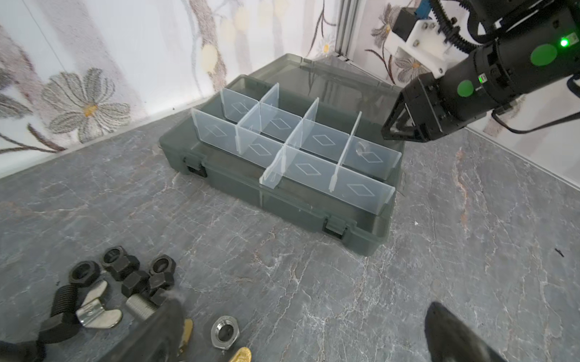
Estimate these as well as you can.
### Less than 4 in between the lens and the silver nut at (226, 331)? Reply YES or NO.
NO.

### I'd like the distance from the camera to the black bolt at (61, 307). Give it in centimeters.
Roughly 22.7 cm.

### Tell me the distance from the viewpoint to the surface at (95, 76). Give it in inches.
About 14.5 in from the camera.

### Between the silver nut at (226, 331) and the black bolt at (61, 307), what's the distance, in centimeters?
Straight line: 14.2 cm.

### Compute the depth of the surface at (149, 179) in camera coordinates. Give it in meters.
Close to 0.338 m.

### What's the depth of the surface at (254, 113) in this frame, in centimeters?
Estimated at 36.3 cm.

